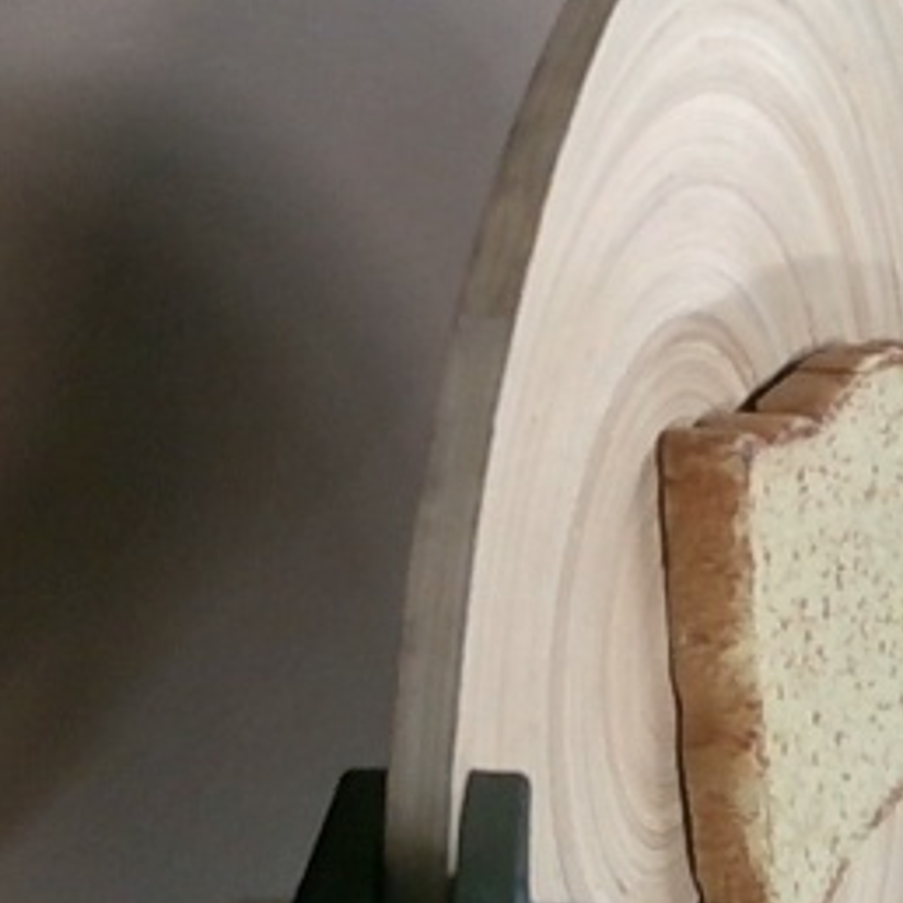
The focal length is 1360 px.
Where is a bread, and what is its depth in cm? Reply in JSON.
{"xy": [831, 617], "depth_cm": 29.0}
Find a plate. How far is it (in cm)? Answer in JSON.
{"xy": [677, 341], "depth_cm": 25.7}
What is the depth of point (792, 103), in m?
0.28
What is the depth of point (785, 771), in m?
0.27
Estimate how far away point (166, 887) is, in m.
0.28
